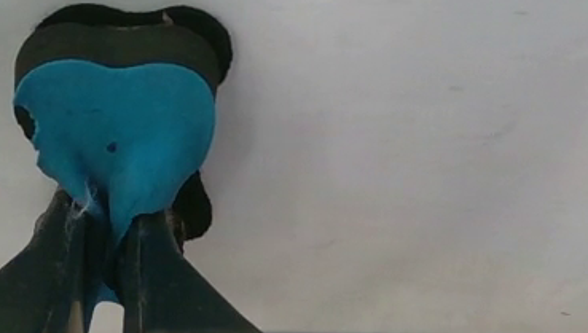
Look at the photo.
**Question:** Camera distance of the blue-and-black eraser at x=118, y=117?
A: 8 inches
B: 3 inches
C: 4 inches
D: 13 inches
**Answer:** C

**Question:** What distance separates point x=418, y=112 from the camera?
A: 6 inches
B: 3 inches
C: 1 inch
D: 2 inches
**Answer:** A

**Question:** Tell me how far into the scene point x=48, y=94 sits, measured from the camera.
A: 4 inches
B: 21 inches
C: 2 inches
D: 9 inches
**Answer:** A

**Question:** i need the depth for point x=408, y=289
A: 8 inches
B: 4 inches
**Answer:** A

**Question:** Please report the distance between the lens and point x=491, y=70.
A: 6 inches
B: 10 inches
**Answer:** A

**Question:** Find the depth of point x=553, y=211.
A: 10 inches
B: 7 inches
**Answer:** B

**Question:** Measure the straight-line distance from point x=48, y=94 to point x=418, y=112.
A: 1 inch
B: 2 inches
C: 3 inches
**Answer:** C

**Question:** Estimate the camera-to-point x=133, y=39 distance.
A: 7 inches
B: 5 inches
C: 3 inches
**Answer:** B

